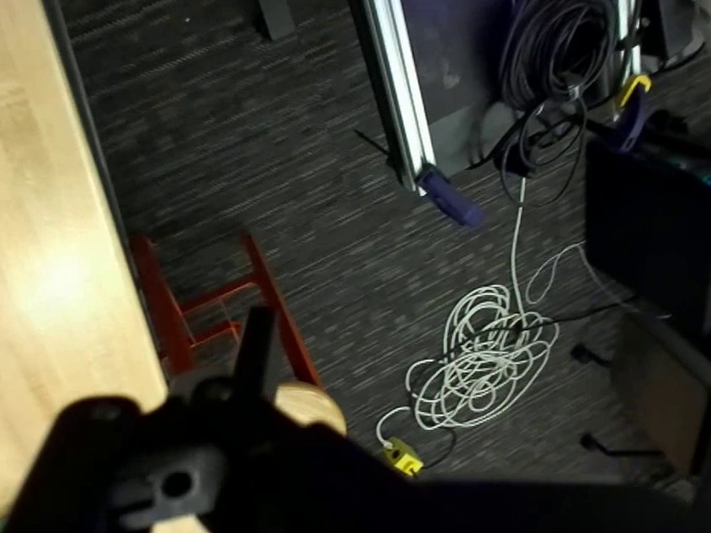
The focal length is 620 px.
Now find how far the point at (401, 21) is from the point at (409, 377).
Options: 756 centimeters | 164 centimeters | 1622 centimeters | 353 centimeters
Answer: 164 centimeters
Now find how far the point at (334, 396) is from the point at (646, 342).
Options: 189 centimeters | 118 centimeters | 46 centimeters | 73 centimeters
Answer: 189 centimeters
Now find how far the point at (668, 265) is from the point at (600, 319).
Options: 55 centimeters | 36 centimeters | 85 centimeters | 131 centimeters
Answer: 55 centimeters
From the camera's point of view, is the point at (646, 342) or the point at (668, 265) farther away?
Options: the point at (646, 342) | the point at (668, 265)
Answer: the point at (668, 265)
what is distance of the point at (459, 390) to the camera
Options: 224 centimeters | 131 centimeters
Answer: 224 centimeters
camera to the point at (409, 377) distance pls
Options: 135 centimeters | 211 centimeters
Answer: 211 centimeters
Report the depth value at the point at (600, 319).
Options: 129 centimeters | 238 centimeters
Answer: 238 centimeters
Check whether the distance from the camera to the point at (334, 396) exceeds 500 centimeters.
Options: Yes | No
Answer: No
